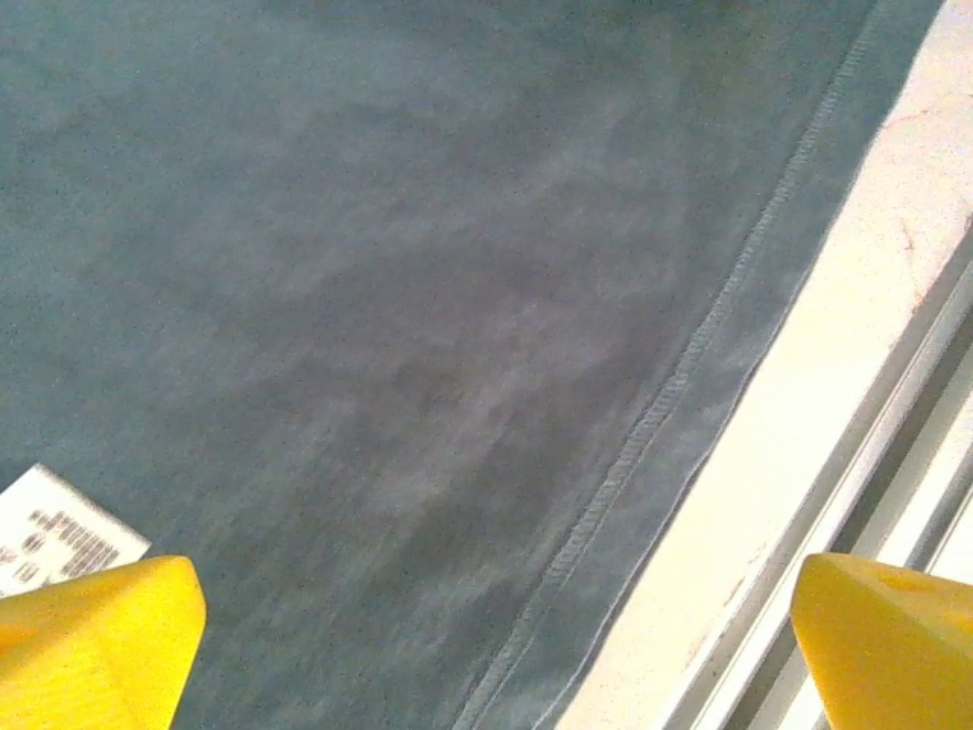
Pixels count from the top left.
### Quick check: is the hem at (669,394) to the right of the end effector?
Yes

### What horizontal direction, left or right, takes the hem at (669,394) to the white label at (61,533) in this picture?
Left

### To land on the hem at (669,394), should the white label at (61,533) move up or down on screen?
Up

